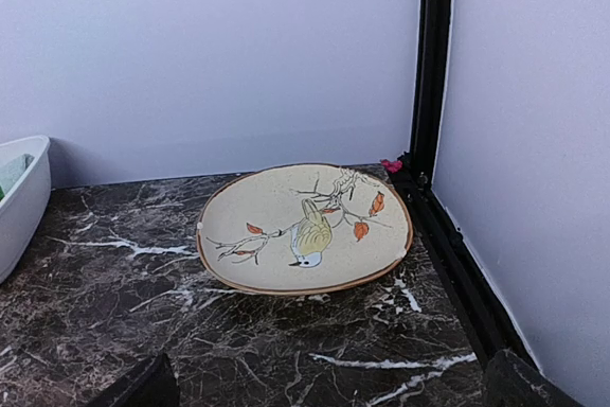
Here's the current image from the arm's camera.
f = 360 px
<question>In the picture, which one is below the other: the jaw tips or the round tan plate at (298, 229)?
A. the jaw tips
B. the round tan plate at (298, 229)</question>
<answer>A</answer>
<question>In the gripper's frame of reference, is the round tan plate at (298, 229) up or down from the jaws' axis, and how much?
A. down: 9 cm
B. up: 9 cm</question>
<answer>A</answer>
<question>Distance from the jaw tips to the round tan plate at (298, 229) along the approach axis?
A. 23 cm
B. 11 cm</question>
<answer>A</answer>
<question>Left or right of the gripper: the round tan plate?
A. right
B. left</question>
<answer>B</answer>
